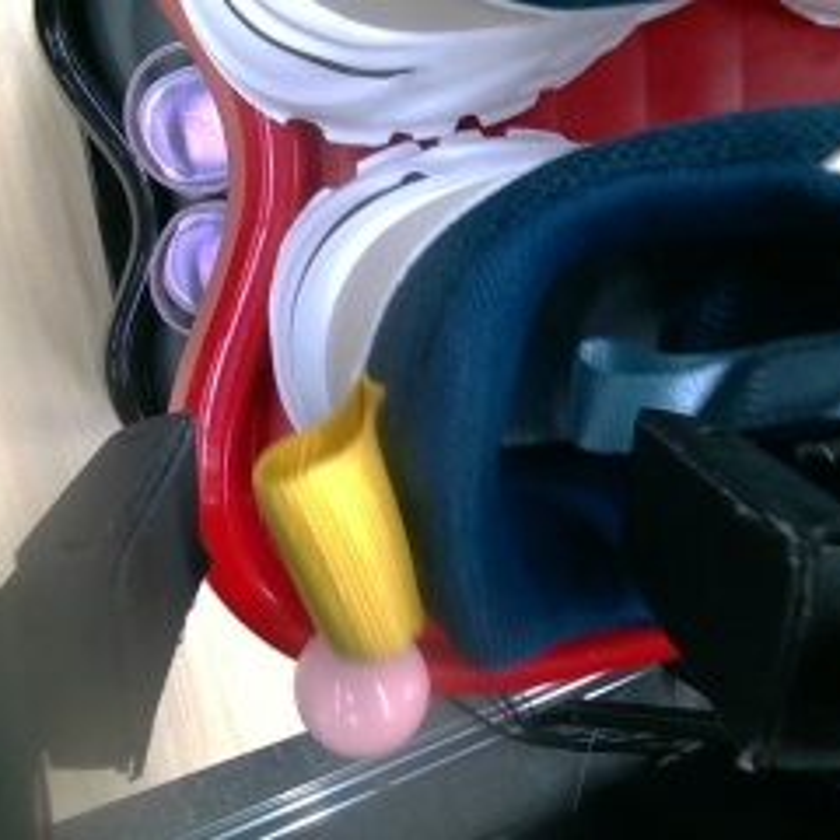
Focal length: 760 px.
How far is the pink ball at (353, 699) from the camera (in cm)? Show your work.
Physical size ≈ 2.8 cm
Edges: (296, 693), (425, 708)
Apparent size = √((425 − 296)² + (708 − 693)²) = 130 px
Depth = focal length × physical size ÷ apparent size = 760 × 2.8 ÷ 130 = 16.4 cm
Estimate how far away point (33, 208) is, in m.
0.44
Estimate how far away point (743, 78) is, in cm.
15.4
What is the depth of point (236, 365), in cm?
17.5
